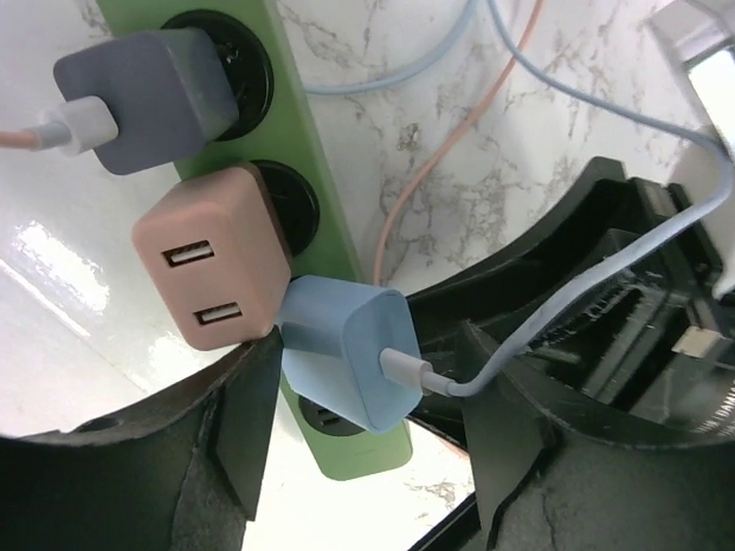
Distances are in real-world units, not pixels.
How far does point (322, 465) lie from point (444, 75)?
18.7 cm

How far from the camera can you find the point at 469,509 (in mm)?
320

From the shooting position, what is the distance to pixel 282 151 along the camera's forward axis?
148 millimetres

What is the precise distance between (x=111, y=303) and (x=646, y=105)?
294mm

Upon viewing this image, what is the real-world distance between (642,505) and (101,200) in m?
0.184

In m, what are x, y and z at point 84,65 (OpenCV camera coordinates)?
(-0.059, -0.044, 0.096)

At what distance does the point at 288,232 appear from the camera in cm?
15.8

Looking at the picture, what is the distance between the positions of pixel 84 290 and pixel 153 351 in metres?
0.037

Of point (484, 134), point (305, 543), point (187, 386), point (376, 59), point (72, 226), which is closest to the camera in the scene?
point (187, 386)

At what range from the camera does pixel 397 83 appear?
20.0cm

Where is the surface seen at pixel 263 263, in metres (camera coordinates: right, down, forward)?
(-0.028, -0.003, 0.125)

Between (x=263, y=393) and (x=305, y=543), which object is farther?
(x=305, y=543)

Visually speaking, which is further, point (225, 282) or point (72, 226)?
point (72, 226)

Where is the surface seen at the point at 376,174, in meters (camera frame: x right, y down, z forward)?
(0.004, -0.046, 0.210)

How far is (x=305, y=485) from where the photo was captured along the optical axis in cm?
25.2

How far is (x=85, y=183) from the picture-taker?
0.167 m

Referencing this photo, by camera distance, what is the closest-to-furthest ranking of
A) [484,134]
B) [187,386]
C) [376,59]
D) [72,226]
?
[187,386] < [72,226] < [376,59] < [484,134]

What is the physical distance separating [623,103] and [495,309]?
15.8 cm

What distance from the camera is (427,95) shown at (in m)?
0.208

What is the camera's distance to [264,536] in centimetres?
25.2

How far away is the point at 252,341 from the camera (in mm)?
123

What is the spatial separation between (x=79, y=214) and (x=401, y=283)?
5.56 inches
